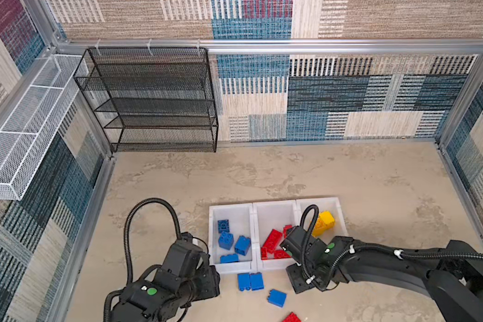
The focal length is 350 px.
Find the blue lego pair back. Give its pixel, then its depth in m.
(253, 282), 0.903 m
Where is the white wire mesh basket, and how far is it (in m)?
(13, 158), 0.737 m
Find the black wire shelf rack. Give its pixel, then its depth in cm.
(145, 99), 111.4 cm
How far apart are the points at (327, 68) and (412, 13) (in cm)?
25.8
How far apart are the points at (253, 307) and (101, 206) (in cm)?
57.0
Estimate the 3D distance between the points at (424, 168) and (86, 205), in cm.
111.5
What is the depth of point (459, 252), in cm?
49.7
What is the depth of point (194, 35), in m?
0.95
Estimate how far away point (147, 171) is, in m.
1.16
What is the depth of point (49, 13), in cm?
89.1
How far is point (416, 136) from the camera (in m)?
1.26
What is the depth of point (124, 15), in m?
0.90
